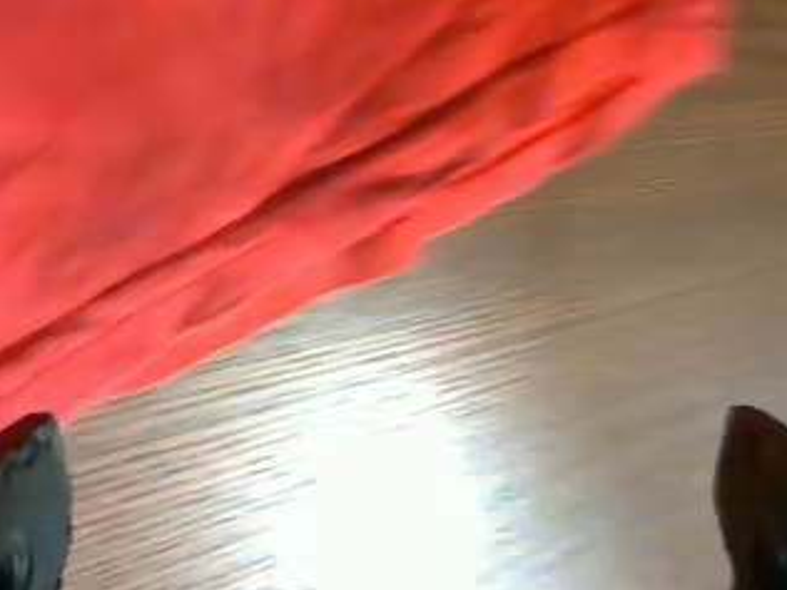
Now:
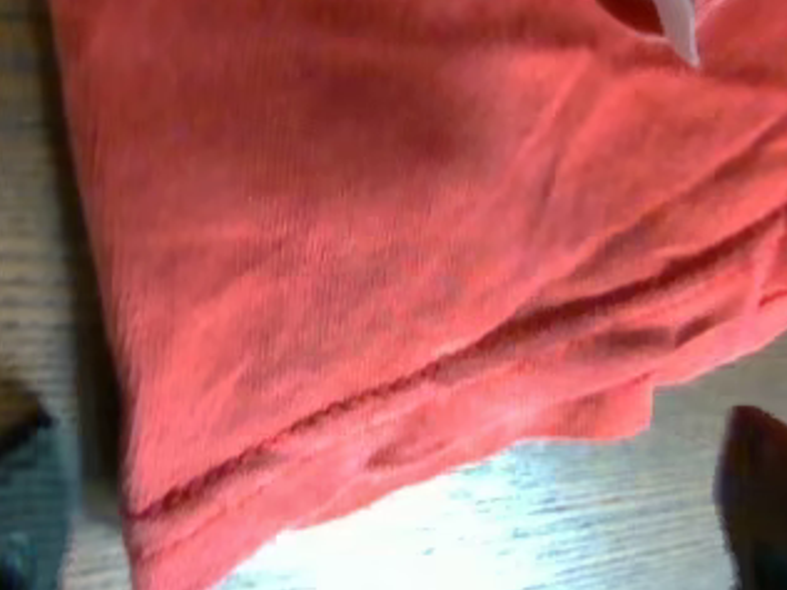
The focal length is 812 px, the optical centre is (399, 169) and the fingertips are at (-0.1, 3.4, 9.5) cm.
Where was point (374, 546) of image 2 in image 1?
[210, 407]
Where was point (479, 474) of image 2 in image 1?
[295, 331]
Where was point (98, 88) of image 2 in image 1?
out of view
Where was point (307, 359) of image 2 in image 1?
[95, 238]
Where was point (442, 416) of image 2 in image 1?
[236, 277]
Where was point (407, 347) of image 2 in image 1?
[187, 221]
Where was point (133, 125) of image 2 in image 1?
out of view
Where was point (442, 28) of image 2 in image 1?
out of view
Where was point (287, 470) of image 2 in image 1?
[101, 332]
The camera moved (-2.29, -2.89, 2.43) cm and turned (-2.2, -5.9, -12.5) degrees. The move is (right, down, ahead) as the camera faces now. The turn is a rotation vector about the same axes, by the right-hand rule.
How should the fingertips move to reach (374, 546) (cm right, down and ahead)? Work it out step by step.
Same point in image 1: (210, 407)
Lens distortion: small
With the camera's turn undone = (210, 407) rotated by (2.2, 5.9, 12.5) degrees = (255, 333)
Disparity in y = 333 - 546 = -213 px
Pixels from centre = 333 - 169 = 164 px
Depth = (focal length × move down - pixels from centre × move ahead) / disparity = (812 × (-2.89) - 164 × 2.43) / (-213) = (-2346.68 - 398.52) / (-213) = -2745.2 / (-213) = 12.9 cm
Right of the camera = (x - centre x) × depth / focal length = (374 - 399) × 12.9 / 812 = -0.4 cm
Down from the camera = (y - centre y) × depth / focal length = (546 - 169) × 12.9 / 812 = 6.0 cm
From the fingertips = (right, down, depth) - fingertips = (-0.4, 6.0, 12.9) - (-0.1, 3.4, 9.5) = (-0.3, 2.6, 3.4) cm
Between the fingers? no
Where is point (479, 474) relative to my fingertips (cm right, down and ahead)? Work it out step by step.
Same point in image 1: (295, 331)
Lens distortion: small
With the camera's turn undone = (295, 331) rotated by (2.2, 5.9, 12.5) degrees = (350, 281)
Disparity in y = 281 - 474 = -193 px
Pixels from centre = 281 - 169 = 112 px
Depth = (focal length × move down - pixels from centre × move ahead) / disparity = (812 × (-2.89) - 112 × 2.43) / (-193) = (-2346.68 - 272.16) / (-193) = -2618.84 / (-193) = 13.6 cm
Right of the camera = (x - centre x) × depth / focal length = (479 - 399) × 13.6 / 812 = 1.3 cm
Down from the camera = (y - centre y) × depth / focal length = (474 - 169) × 13.6 / 812 = 5.1 cm
From the fingertips = (right, down, depth) - fingertips = (1.3, 5.1, 13.6) - (-0.1, 3.4, 9.5) = (1.4, 1.7, 4.1) cm
Between the fingers? no
